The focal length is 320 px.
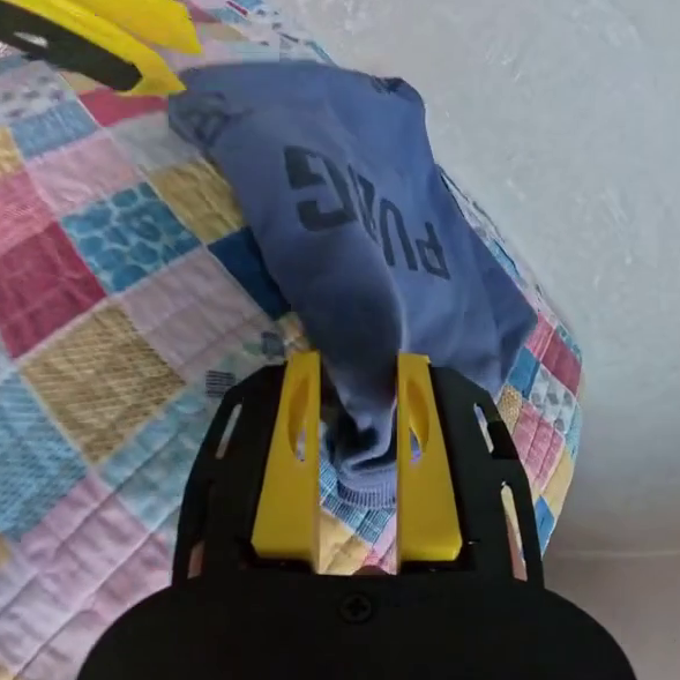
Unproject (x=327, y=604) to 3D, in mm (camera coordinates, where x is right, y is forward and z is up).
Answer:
(-3, 43, -43)

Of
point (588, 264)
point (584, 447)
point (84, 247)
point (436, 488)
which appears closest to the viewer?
point (436, 488)

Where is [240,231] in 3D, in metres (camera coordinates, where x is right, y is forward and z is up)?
(-0.076, 0.234, 0.083)

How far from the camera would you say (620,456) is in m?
0.504

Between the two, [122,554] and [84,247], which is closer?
[122,554]

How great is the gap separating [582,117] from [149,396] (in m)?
0.520

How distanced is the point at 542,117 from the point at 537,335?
288 millimetres

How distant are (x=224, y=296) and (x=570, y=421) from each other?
1.342ft

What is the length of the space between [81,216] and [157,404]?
0.473 feet

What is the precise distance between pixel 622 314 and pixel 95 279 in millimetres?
620

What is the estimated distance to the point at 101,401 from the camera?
0.493 ft

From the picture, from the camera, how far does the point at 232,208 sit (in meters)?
0.237

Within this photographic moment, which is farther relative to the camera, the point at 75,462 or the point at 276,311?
the point at 276,311

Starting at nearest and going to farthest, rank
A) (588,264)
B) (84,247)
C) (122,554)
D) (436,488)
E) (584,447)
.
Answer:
1. (436,488)
2. (122,554)
3. (84,247)
4. (588,264)
5. (584,447)

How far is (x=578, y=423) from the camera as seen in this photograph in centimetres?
34.7

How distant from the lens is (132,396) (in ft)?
0.524

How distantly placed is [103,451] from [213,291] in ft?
0.394

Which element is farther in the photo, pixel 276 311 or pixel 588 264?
pixel 588 264

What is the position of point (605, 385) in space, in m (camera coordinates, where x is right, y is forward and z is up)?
(0.474, 0.456, -0.075)

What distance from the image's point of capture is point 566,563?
789 millimetres

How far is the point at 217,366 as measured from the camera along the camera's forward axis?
190mm

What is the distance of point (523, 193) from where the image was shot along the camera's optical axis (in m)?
0.384

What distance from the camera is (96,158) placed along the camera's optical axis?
0.627ft
